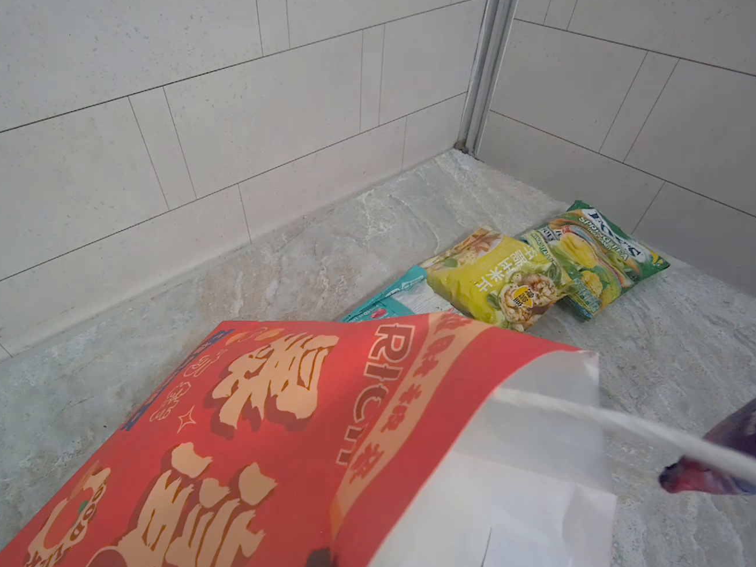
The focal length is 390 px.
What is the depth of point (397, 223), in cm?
55.0
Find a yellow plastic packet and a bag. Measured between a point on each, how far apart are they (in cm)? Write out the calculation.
Yellow plastic packet: at (499, 278), depth ≈ 44.9 cm
Bag: at (607, 261), depth ≈ 48.3 cm
Gap in the image plane ≈ 15.2 cm
Depth gap = 48.3 - 44.9 = 3.4 cm
Straight-line distance = √(gap in the image plane² + depth gap²) = √(15.2² + 3.4²) = 15.6 cm
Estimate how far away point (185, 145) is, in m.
0.447
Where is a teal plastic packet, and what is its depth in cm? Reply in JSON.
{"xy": [407, 297], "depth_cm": 45.9}
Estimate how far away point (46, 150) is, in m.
0.376
